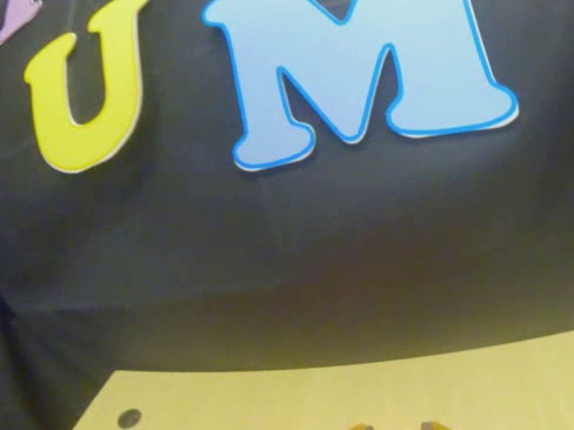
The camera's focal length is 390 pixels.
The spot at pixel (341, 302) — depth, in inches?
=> The spot at pixel (341, 302) sits about 22.0 inches away.
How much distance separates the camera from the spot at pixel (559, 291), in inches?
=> Maybe 17.4 inches.
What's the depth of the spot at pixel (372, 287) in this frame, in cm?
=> About 53.4 centimeters.
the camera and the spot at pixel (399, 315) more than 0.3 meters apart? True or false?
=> true
